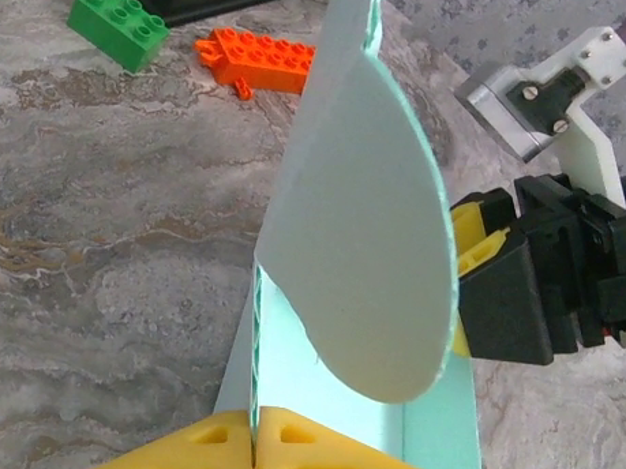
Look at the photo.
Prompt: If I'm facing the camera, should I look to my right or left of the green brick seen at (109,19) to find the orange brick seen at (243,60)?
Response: left

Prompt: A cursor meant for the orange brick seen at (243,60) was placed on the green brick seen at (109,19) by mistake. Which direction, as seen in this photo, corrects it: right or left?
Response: right

